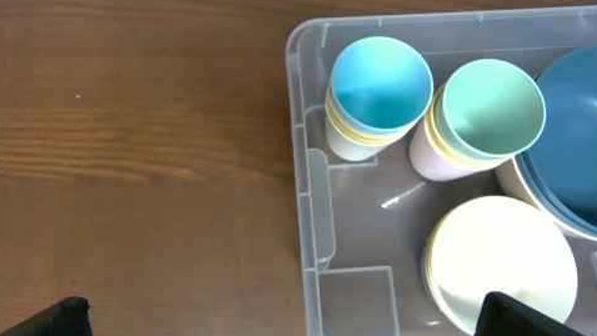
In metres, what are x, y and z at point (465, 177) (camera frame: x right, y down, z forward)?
(0.171, 0.010, 0.427)

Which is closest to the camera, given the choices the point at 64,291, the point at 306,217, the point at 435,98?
the point at 306,217

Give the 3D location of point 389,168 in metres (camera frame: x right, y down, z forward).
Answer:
(0.093, 0.000, 0.426)

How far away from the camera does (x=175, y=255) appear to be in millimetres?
393

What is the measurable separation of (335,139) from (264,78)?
0.446 ft

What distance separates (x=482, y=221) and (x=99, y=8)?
0.467 meters

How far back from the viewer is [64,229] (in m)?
0.393

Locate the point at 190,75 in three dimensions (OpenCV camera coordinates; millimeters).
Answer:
(-120, -102, 445)

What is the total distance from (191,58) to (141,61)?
0.056 metres

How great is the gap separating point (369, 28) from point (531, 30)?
137 millimetres

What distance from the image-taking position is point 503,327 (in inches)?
3.41

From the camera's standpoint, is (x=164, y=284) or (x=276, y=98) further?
(x=276, y=98)

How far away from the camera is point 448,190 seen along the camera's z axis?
0.423 metres

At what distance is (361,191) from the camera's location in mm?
418

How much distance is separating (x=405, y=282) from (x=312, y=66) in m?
0.223

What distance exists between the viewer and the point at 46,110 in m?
0.425

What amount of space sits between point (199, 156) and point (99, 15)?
0.212 meters

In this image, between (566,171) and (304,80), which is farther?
(566,171)

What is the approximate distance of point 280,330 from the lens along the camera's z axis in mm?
380

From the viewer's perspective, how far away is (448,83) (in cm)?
30.4

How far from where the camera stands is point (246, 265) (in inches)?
15.53

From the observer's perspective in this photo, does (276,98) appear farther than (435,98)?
Yes

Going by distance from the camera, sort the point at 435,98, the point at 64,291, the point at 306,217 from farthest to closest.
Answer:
the point at 64,291
the point at 435,98
the point at 306,217
